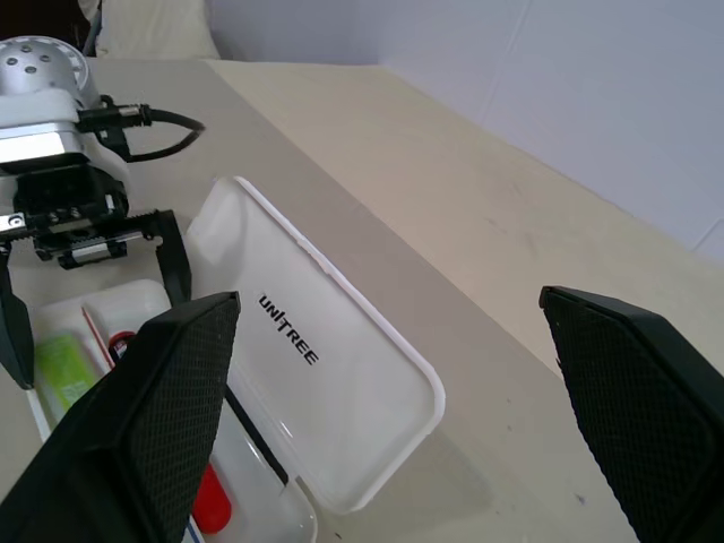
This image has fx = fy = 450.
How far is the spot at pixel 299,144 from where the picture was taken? About 55.4 cm
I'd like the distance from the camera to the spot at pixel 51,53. About 24.3 cm
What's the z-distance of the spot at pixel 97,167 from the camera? About 23.1 cm
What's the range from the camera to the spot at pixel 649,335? About 6.9 cm
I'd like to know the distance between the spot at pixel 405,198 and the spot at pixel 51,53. About 35.1 cm
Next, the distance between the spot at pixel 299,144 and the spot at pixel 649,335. About 52.6 cm
